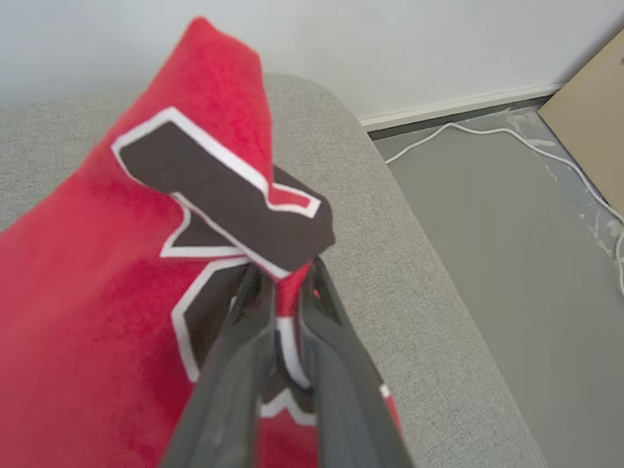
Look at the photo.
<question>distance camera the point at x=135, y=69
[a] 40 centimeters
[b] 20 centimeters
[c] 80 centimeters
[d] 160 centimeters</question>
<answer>a</answer>
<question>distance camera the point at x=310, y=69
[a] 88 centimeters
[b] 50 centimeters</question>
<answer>b</answer>
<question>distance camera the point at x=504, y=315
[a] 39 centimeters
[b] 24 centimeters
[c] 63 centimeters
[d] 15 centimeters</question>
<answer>c</answer>
